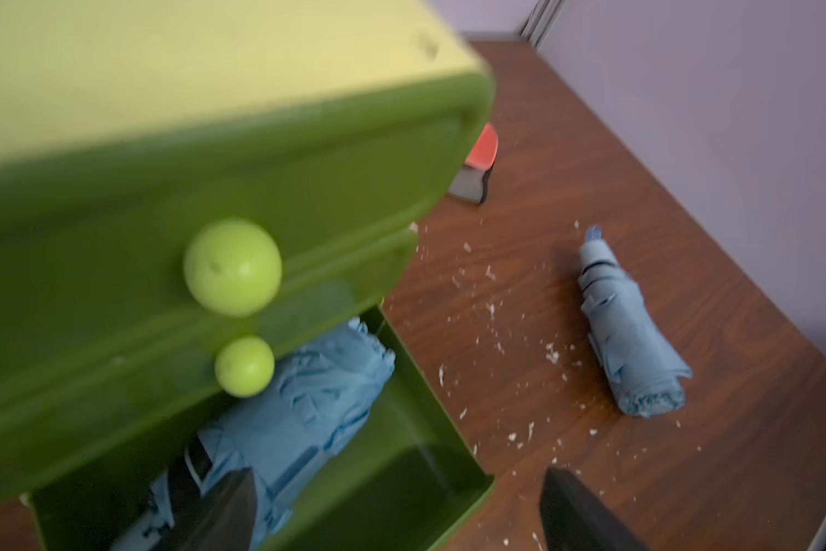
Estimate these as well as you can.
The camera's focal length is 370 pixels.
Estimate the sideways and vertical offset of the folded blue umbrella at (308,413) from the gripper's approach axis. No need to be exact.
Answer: 4 centimetres to the left and 6 centimetres down
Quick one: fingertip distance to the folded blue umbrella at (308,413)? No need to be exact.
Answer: about 11 centimetres
